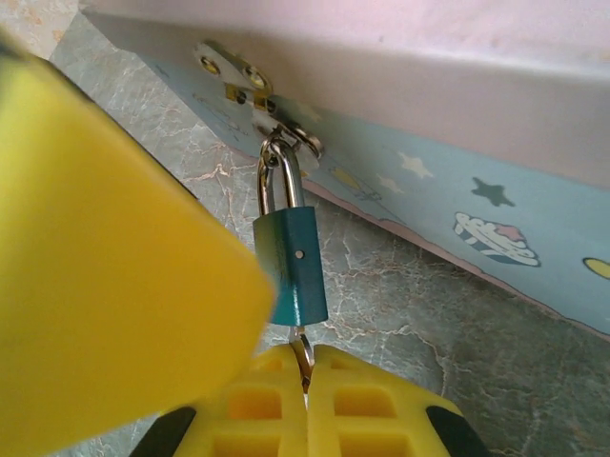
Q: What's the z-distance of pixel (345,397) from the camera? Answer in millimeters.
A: That's 72 millimeters.
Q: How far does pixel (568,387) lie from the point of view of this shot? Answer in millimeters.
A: Roughly 97 millimeters from the viewpoint.
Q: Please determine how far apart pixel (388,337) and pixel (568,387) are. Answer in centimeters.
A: Straight line: 5.1 centimeters.
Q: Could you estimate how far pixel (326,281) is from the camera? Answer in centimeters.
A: Close to 14.8 centimeters.
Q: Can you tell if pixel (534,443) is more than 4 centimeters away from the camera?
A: yes
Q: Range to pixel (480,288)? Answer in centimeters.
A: Estimated at 11.6 centimeters.
